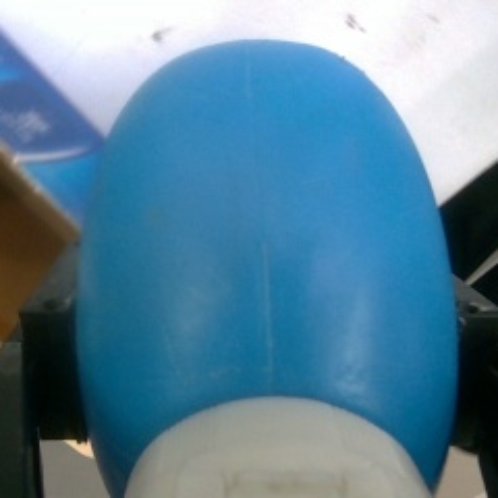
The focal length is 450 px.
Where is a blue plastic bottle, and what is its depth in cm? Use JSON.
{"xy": [268, 289], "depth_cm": 6.3}
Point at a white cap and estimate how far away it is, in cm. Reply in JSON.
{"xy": [262, 447], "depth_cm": 5.2}
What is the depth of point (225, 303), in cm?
6.3
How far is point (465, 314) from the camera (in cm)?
7.9
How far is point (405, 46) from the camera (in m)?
0.332
